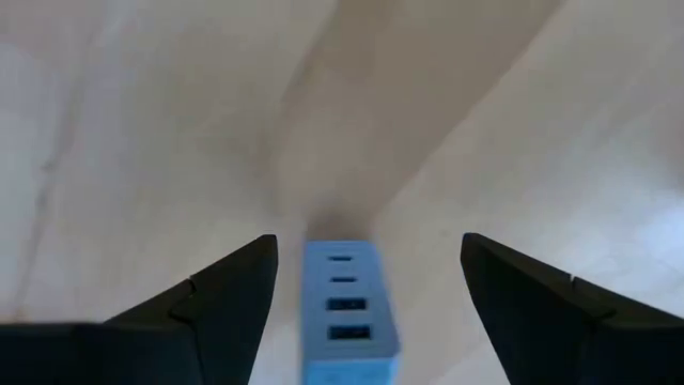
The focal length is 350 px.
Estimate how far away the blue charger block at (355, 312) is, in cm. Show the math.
Physical size ≈ 2.4 cm
Opposite edges: (301, 312), (391, 312)
Size in the image = 391 − 301 = 90 px
Depth = focal length × physical size ÷ size in the image = 350 × 2.4 ÷ 90 = 9.3 cm
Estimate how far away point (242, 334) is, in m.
0.079
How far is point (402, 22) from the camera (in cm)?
8.6
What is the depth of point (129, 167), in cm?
10.1
